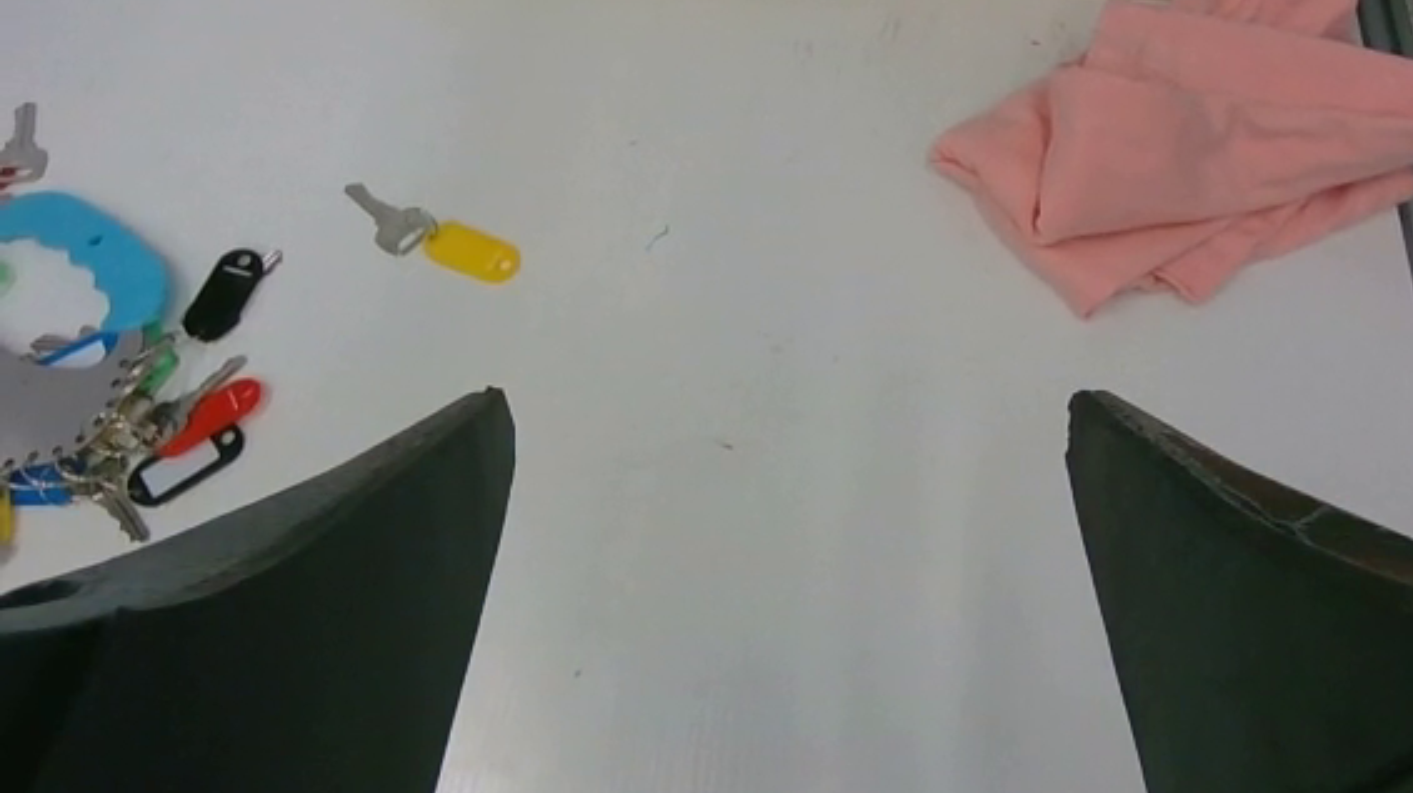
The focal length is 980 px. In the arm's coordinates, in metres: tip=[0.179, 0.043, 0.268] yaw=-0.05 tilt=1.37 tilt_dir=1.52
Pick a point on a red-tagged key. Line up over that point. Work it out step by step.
Red-tagged key: at (231, 401)
Spot straight below the gripper: (791, 652)
Error right in the image ≈ -0.245 m
Error up in the image ≈ 0.103 m
Image right, in the arm's axes = (cos(yaw), sin(yaw)) = (cos(-0.05), sin(-0.05)) = (0.999, -0.050)
Image up, in the arm's axes = (-sin(yaw), cos(yaw)) = (0.050, 0.999)
Move = error right · image right + error up · image up = -0.245 · (0.999, -0.050) + 0.103 · (0.050, 0.999) = (-0.240, 0.115) m
Target = tip + move = (0.179, 0.043) + (-0.240, 0.115) = (-0.061, 0.158) m
Distance to move = √((-0.240)² + 0.115²) = 0.266 m
Already lined up (within 0.02 m)? 0.266 ≥ 0.02, so no
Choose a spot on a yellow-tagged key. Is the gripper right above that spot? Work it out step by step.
Yellow-tagged key: at (458, 246)
Spot straight below the gripper: (791, 652)
Error right in the image ≈ -0.158 m
Error up in the image ≈ 0.182 m
Image right, in the arm's axes = (cos(yaw), sin(yaw)) = (cos(-0.05), sin(-0.05)) = (0.999, -0.050)
Image up, in the arm's axes = (-sin(yaw), cos(yaw)) = (0.050, 0.999)
Move = error right · image right + error up · image up = -0.158 · (0.999, -0.050) + 0.182 · (0.050, 0.999) = (-0.149, 0.190) m
Target = tip + move = (0.179, 0.043) + (-0.149, 0.190) = (0.030, 0.233) m
Distance to move = √((-0.149)² + 0.190²) = 0.241 m
Lined up (within 0.02 m)? 0.241 ≥ 0.02, so no
